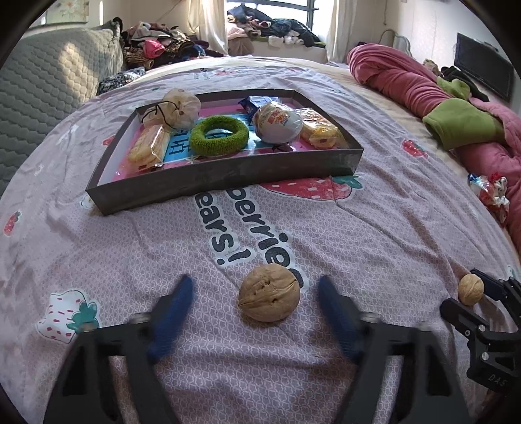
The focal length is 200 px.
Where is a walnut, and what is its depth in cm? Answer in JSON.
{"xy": [269, 293], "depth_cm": 10.0}
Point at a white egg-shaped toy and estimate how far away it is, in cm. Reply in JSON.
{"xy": [277, 122], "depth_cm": 19.8}
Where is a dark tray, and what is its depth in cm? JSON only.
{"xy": [228, 178], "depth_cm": 18.1}
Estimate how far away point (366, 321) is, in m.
0.07
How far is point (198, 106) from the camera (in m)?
0.26
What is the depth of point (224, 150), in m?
0.20
